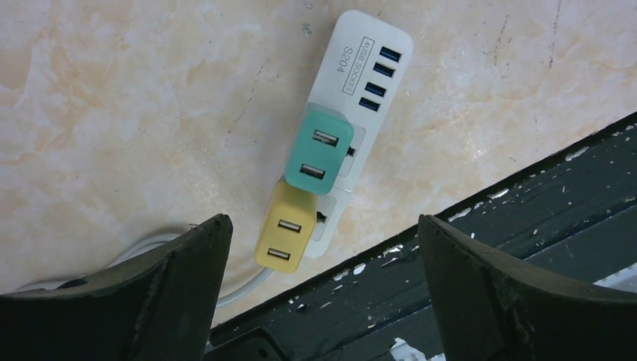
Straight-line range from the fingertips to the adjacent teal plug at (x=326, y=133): 4 cm.
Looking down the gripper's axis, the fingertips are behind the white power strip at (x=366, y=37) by 10 cm.
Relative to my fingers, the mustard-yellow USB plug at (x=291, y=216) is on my left.
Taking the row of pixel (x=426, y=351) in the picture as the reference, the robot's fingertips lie above it.
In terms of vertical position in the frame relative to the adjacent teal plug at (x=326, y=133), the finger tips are further down.
